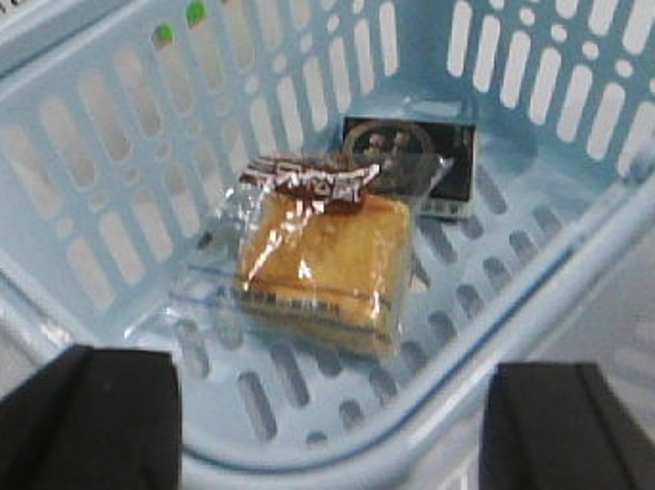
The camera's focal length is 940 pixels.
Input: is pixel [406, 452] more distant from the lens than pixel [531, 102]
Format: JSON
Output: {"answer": false}
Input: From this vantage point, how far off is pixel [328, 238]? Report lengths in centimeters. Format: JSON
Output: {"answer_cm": 44.8}
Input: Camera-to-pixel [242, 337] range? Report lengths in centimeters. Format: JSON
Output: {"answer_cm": 47.3}
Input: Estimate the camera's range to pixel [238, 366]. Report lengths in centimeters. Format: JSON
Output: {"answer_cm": 46.5}
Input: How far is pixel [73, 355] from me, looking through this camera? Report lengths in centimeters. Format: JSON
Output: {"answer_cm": 11.0}
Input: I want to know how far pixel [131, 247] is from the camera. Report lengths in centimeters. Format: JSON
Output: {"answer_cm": 46.6}
